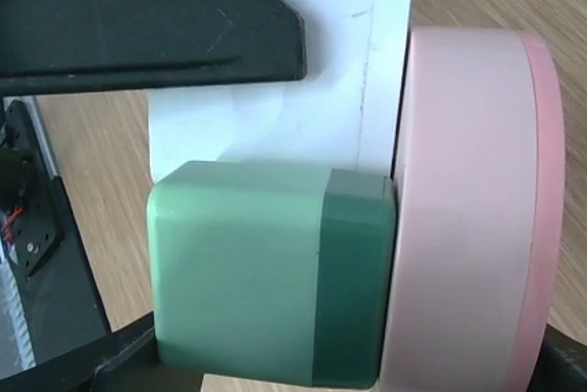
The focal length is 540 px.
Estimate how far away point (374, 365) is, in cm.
10.4
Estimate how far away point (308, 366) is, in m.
0.105
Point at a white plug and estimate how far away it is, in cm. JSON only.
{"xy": [326, 54], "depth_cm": 10.9}
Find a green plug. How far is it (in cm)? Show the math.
Pixel: (271, 274)
Opposite edges: (152, 265), (389, 280)
Apparent size = sqrt((389 - 152)^2 + (280 - 265)^2) = 237 px
Real size: about 4.5 cm
Depth = focal length * real size / apparent size = 540 * 4.5 / 237 = 10.3 cm
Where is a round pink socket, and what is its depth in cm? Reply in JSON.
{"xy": [462, 233], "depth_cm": 9.3}
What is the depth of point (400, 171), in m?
0.099
